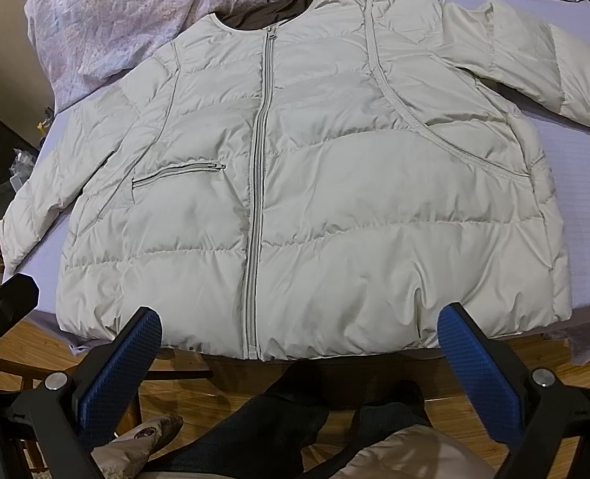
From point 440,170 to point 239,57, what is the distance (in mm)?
331

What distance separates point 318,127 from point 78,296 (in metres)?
0.330

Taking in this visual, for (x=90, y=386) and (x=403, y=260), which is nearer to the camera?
(x=90, y=386)

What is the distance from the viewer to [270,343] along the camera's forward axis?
0.251 m

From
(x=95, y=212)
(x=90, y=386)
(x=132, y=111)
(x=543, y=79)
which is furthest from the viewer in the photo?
(x=132, y=111)

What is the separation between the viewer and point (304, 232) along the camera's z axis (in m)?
0.280

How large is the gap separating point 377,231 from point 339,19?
0.347 meters

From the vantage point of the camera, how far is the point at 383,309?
22.9 cm

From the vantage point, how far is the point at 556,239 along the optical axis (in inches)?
8.51

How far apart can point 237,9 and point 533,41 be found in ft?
1.616

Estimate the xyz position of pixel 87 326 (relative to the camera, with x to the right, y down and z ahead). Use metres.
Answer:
(-0.223, 0.099, 0.302)

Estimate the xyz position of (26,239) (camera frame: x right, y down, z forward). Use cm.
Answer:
(-47.8, 1.1, 45.3)

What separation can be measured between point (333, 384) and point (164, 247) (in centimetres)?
79.2

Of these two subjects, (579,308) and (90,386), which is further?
(579,308)

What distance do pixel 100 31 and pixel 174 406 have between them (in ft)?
3.880

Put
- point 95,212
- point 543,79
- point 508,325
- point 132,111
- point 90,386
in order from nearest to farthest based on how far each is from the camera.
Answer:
point 90,386 < point 508,325 < point 543,79 < point 95,212 < point 132,111

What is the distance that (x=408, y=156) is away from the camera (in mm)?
286

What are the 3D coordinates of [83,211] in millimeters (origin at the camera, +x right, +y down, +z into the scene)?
(-291, -33, 392)

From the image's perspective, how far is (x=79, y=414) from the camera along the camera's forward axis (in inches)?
2.41

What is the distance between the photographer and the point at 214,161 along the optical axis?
0.351m

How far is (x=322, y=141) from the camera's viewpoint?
0.328m

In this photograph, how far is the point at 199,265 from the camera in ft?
0.968

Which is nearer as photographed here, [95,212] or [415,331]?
[415,331]
